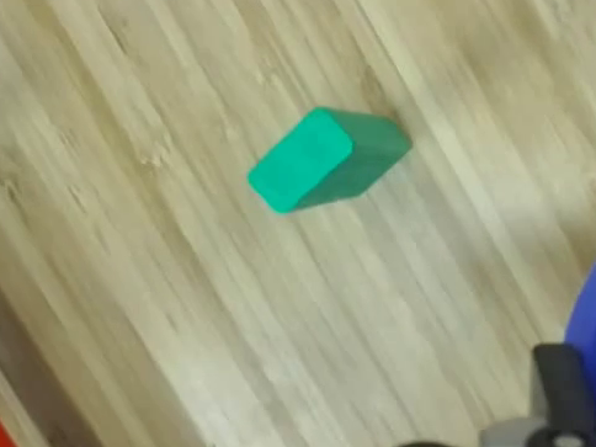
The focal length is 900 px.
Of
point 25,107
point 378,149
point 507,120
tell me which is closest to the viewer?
point 378,149

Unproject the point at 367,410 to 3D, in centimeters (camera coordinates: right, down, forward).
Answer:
(2.6, 7.1, 34.1)

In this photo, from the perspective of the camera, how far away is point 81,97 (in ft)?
1.198

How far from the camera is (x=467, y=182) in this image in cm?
32.3

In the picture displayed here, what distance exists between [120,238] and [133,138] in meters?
0.039

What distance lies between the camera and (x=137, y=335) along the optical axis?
36.7 cm

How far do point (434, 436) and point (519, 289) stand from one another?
0.065 metres

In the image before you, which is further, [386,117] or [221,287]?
[221,287]

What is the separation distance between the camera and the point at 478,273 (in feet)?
1.063

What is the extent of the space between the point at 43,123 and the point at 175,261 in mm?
72

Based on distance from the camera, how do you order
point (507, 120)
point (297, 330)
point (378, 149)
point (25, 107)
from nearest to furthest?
point (378, 149)
point (507, 120)
point (297, 330)
point (25, 107)

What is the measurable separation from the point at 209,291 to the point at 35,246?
0.073 metres

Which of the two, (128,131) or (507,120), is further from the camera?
(128,131)

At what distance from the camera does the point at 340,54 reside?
0.333 meters

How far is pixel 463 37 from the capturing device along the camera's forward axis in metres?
0.319

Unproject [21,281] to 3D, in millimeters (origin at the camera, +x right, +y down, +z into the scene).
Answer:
(-107, 24, 380)

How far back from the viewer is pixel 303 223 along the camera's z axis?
343mm

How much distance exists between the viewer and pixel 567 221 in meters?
0.313

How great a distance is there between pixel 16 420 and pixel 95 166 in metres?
0.110

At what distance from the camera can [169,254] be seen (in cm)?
36.0

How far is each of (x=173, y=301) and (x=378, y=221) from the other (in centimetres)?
8.8

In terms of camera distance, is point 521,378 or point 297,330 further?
point 297,330

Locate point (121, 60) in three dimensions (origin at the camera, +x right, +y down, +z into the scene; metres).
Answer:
(-0.064, -0.060, 0.359)
